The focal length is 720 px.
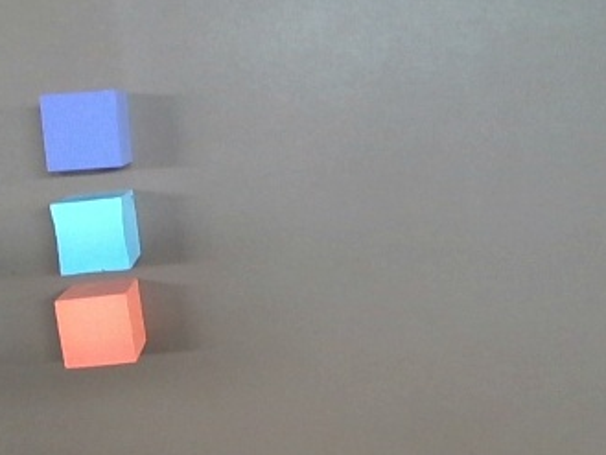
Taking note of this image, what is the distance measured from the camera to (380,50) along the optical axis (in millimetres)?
619

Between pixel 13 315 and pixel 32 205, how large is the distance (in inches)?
4.18

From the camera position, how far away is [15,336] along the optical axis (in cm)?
63.7

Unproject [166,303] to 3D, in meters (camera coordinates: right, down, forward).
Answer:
(-0.126, 0.069, 0.643)

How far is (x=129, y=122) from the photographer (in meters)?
0.61

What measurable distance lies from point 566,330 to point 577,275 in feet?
0.17

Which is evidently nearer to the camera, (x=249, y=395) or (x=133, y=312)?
(x=133, y=312)

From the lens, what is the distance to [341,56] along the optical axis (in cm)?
61.7

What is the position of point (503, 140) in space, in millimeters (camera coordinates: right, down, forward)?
(171, -74, 640)

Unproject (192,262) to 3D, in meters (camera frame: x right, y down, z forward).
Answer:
(-0.101, 0.032, 0.639)

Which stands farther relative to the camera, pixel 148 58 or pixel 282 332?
pixel 282 332

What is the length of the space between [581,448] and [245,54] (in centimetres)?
48.3

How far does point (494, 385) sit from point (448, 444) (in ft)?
0.23

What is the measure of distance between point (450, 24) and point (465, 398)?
1.103ft

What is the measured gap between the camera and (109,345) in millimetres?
581

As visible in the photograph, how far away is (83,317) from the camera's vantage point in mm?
576

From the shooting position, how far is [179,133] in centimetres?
61.8

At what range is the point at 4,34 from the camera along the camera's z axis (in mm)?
592

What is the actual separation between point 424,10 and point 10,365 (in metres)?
0.49

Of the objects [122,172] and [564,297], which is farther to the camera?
[564,297]

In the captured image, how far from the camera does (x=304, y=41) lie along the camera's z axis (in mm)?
613
